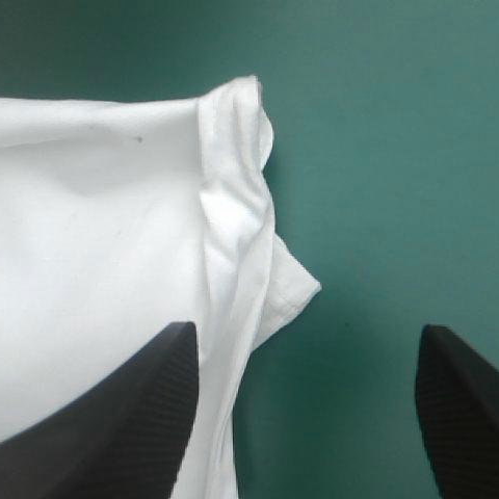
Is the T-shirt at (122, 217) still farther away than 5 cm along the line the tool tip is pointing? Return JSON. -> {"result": true}
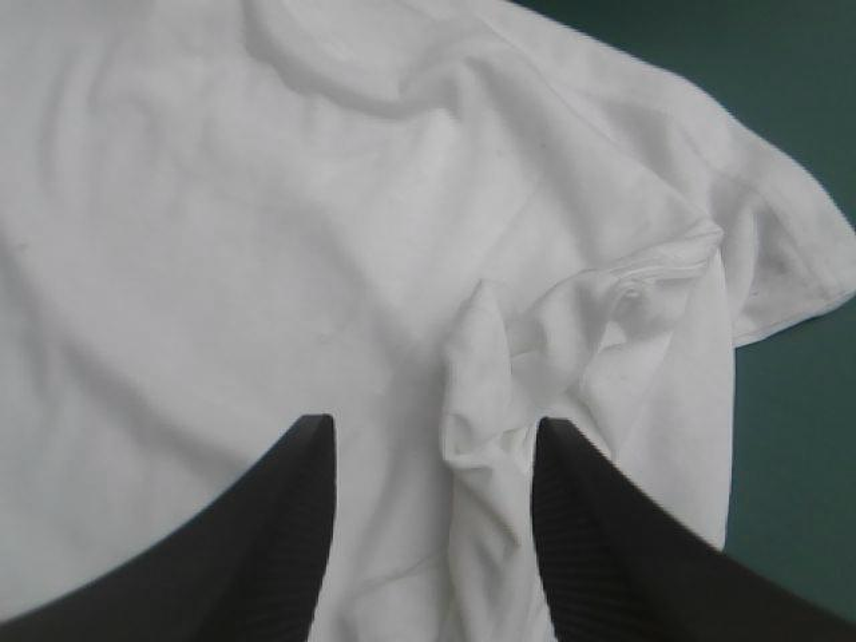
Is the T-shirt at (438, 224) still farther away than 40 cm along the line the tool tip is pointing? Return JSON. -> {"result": false}
